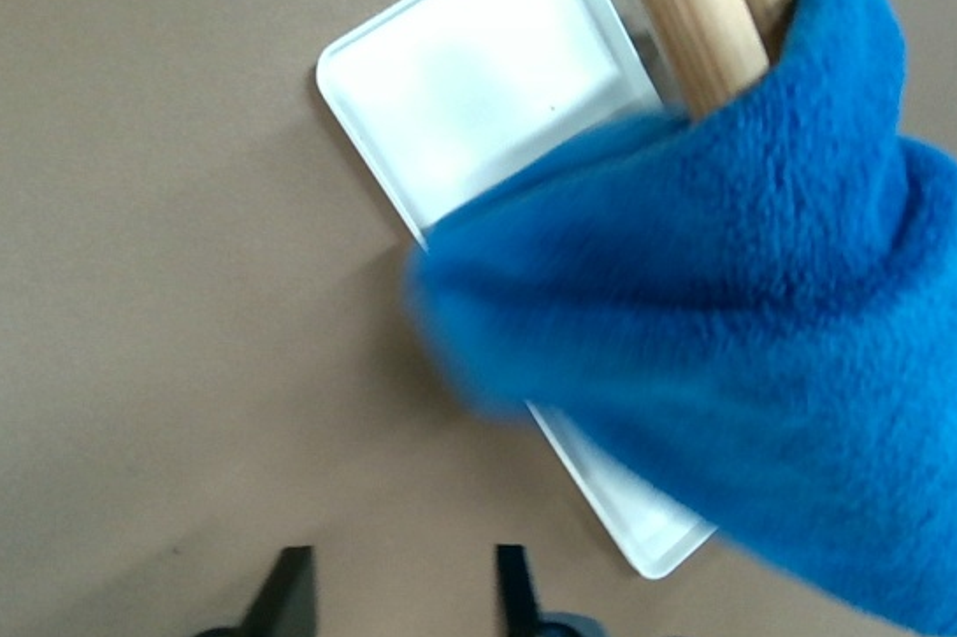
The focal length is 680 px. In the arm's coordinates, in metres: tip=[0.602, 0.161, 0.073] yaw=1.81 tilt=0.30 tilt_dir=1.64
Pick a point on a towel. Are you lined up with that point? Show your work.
Towel: at (759, 336)
Going straight down, the gripper lands at: (351, 472)
Gap right in the picture ≈ 0.056 m
Gap up in the picture ≈ 0.064 m
Picture right, in the arm's axes = (cos(yaw), sin(yaw)) = (cos(1.81), sin(1.81)) = (-0.237, 0.972)
Picture up, in the arm's axes = (-sin(yaw), cos(yaw)) = (-0.972, -0.237)
Move = gap right * picture right + gap up * picture up = 0.056 * (-0.237, 0.972) + 0.064 * (-0.972, -0.237) = (-0.075, 0.039) m
Goal = tip + move = (0.602, 0.161) + (-0.075, 0.039) = (0.527, 0.200) m
Distance to move = sqrt((-0.075)^2 + 0.039^2) = 0.085 m
Lined up (within 0.02 m)? 0.085 >= 0.02, so no
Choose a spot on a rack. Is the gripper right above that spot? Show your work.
Rack: at (478, 92)
Going straight down, the gripper lands at: (351, 472)
Gap right in the picture ≈ 0.048 m
Gap up in the picture ≈ 0.131 m
Picture right, in the arm's axes = (cos(yaw), sin(yaw)) = (cos(1.81), sin(1.81)) = (-0.237, 0.972)
Picture up, in the arm's axes = (-sin(yaw), cos(yaw)) = (-0.972, -0.237)
Move = gap right * picture right + gap up * picture up = 0.048 * (-0.237, 0.972) + 0.131 * (-0.972, -0.237) = (-0.139, 0.016) m
Goal = tip + move = (0.602, 0.161) + (-0.139, 0.016) = (0.463, 0.177) m
Distance to move = sqrt((-0.139)^2 + 0.016^2) = 0.140 m
Lined up (within 0.02 m)? 0.140 >= 0.02, so no
